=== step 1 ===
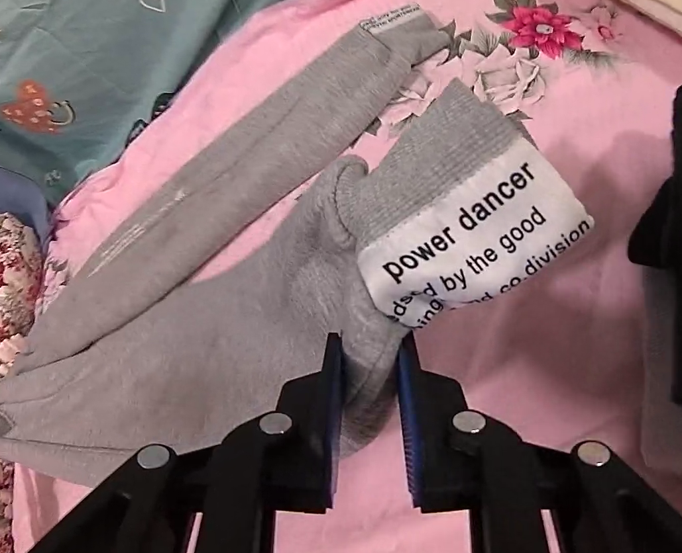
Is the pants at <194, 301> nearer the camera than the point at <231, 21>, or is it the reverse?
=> pants at <194, 301>
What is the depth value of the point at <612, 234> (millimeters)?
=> 198
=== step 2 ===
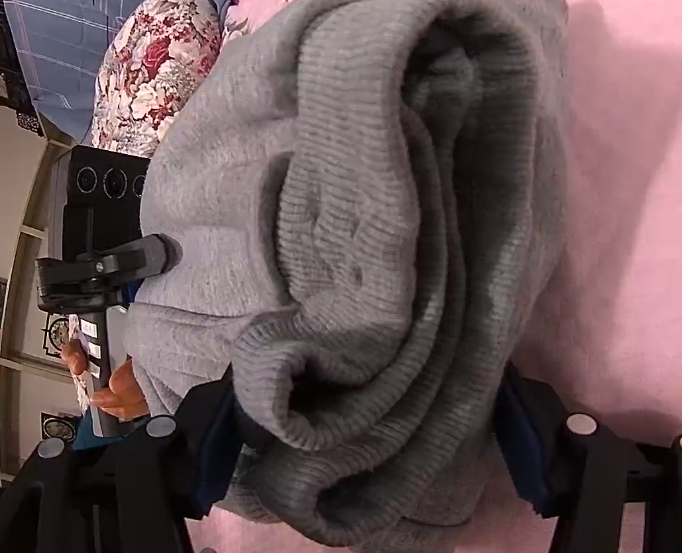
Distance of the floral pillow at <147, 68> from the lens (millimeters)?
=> 592
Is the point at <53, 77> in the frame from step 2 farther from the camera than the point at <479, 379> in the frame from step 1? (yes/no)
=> yes
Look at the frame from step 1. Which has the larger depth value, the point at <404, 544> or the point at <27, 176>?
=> point at <27, 176>
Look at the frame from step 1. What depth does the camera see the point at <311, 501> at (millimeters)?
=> 69
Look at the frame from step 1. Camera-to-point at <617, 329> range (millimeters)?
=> 176
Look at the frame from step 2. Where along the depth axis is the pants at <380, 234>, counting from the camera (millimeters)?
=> 71
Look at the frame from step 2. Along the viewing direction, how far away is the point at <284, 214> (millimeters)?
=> 85
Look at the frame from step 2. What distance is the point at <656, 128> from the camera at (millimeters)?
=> 83
